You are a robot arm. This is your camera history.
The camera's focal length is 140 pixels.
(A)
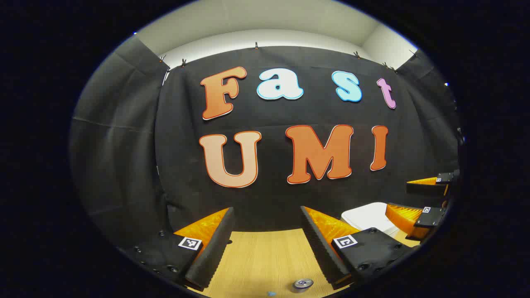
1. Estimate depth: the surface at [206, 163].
roughly 59.6 centimeters
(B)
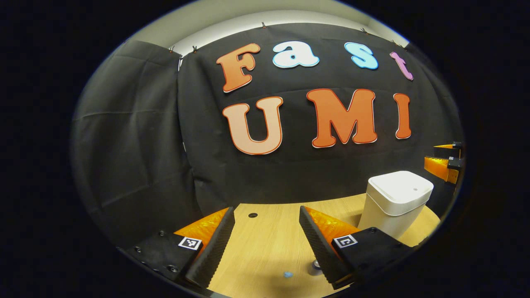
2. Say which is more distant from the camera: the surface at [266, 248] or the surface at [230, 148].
the surface at [230, 148]
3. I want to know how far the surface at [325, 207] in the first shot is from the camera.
roughly 56.9 centimeters
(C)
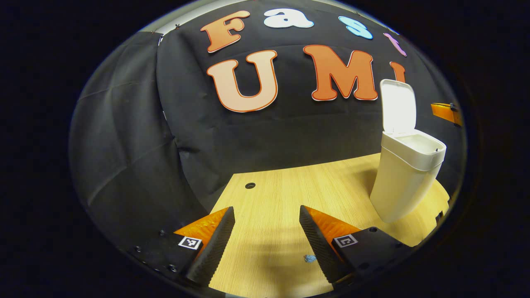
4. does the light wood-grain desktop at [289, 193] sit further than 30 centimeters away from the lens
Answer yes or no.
yes
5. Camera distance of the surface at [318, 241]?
roughly 7.5 centimeters
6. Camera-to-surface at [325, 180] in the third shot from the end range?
roughly 56.5 centimeters
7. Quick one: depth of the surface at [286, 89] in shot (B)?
roughly 53.4 centimeters
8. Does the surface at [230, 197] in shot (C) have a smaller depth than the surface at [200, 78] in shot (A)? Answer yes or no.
yes
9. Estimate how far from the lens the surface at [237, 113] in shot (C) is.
roughly 52.1 centimeters
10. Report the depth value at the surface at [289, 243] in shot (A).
roughly 48.9 centimeters
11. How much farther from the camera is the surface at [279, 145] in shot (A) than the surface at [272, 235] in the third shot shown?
26.6 centimeters
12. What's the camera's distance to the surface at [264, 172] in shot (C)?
roughly 64.1 centimeters
